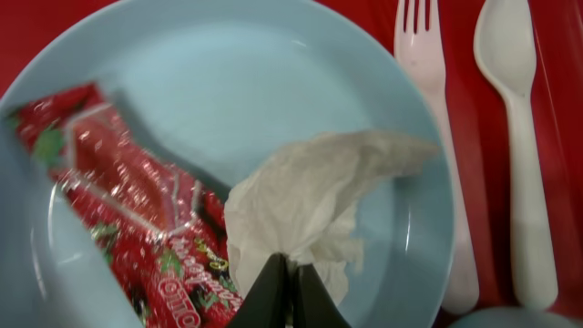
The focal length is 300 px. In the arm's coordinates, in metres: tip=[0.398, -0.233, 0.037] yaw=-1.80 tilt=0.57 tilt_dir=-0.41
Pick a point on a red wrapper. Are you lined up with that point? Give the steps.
Red wrapper: pixel (148, 210)
Where the gripper would land: (280, 248)
Error right in the image: about -0.051 m
Error up in the image: about 0.017 m
Image right, in the arm's axes = (cos(yaw), sin(yaw)) = (cos(-1.80), sin(-1.80)) = (-0.227, -0.974)
Image up, in the arm's axes = (-sin(yaw), cos(yaw)) = (0.974, -0.227)
Move = error right * image right + error up * image up = -0.051 * (-0.227, -0.974) + 0.017 * (0.974, -0.227) = (0.028, 0.046) m
New position = tip + move = (0.398, -0.233) + (0.028, 0.046) = (0.426, -0.187) m
Length of the move = sqrt(0.028^2 + 0.046^2) = 0.054 m
Lined up (within 0.02 m)? 0.054 >= 0.02, so no
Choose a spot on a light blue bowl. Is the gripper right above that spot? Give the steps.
Light blue bowl: pixel (240, 76)
Where the gripper would land: (280, 248)
Error right in the image: about -0.020 m
Error up in the image: about 0.077 m
Image right, in the arm's axes = (cos(yaw), sin(yaw)) = (cos(-1.80), sin(-1.80)) = (-0.227, -0.974)
Image up, in the arm's axes = (-sin(yaw), cos(yaw)) = (0.974, -0.227)
Move = error right * image right + error up * image up = -0.020 * (-0.227, -0.974) + 0.077 * (0.974, -0.227) = (0.080, 0.002) m
New position = tip + move = (0.398, -0.233) + (0.080, 0.002) = (0.478, -0.231) m
Length of the move = sqrt(0.080^2 + 0.002^2) = 0.080 m
Lined up (within 0.02 m)? 0.080 >= 0.02, so no
